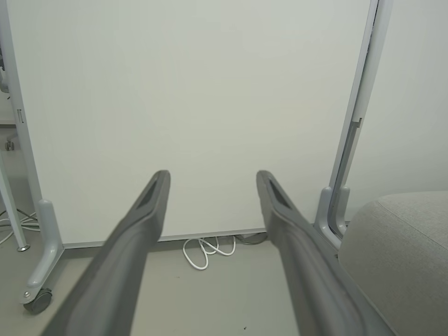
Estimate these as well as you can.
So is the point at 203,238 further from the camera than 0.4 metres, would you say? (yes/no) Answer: Yes
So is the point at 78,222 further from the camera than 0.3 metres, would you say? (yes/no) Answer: Yes
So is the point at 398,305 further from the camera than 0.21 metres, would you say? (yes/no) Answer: Yes
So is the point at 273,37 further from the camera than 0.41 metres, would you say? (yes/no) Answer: Yes
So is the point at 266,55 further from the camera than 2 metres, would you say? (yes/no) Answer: No
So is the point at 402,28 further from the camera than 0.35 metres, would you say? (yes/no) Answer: Yes
